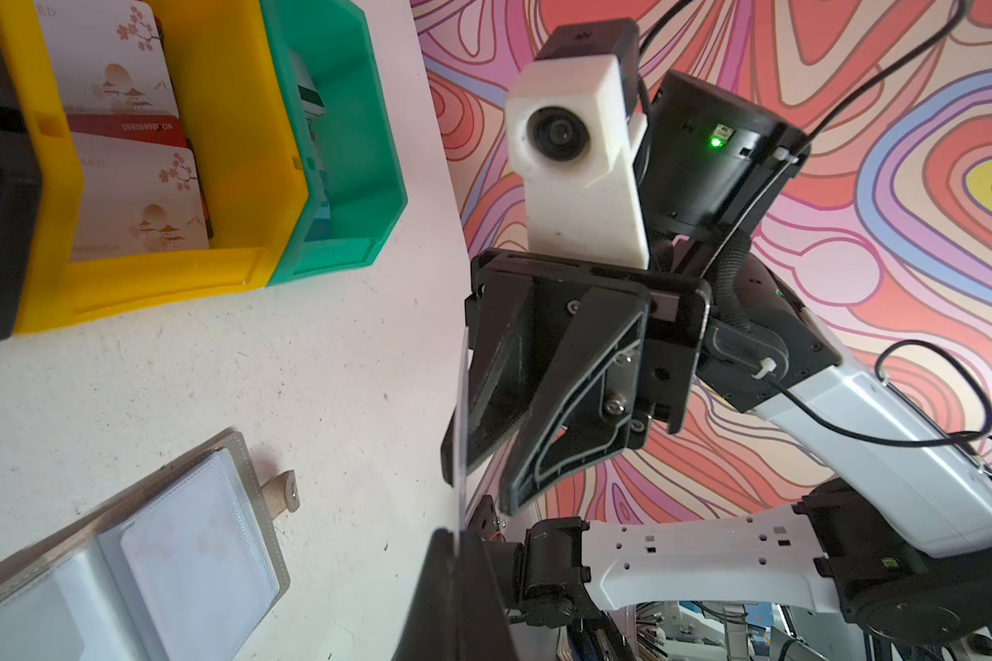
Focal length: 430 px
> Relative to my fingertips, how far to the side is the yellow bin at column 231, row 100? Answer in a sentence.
Compared with the fingertips, the yellow bin at column 231, row 100 sits off to the side by 11.7 cm to the left.
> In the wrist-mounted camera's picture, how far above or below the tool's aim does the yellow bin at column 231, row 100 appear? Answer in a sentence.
In the eye-in-hand camera, the up/down gap between the gripper's aim and the yellow bin at column 231, row 100 is 7.9 cm up.
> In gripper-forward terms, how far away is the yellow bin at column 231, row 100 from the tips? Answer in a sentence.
Looking down the gripper's axis, the fingertips are behind the yellow bin at column 231, row 100 by 20.1 cm.
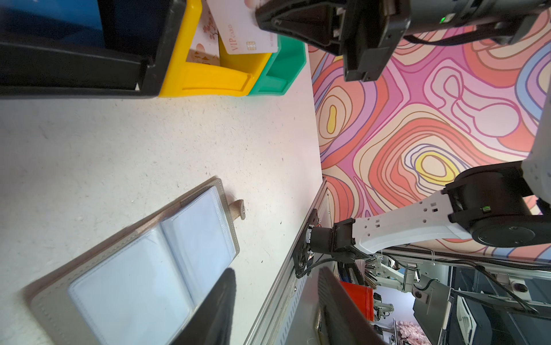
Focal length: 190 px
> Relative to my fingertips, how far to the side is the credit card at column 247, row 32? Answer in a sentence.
Compared with the fingertips, the credit card at column 247, row 32 sits off to the side by 2.4 cm to the left.
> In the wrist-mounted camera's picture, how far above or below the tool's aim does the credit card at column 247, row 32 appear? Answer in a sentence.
In the eye-in-hand camera, the up/down gap between the gripper's aim and the credit card at column 247, row 32 is 11.4 cm up.
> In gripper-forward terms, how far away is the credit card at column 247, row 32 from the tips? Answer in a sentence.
Looking down the gripper's axis, the fingertips are behind the credit card at column 247, row 32 by 15.3 cm.
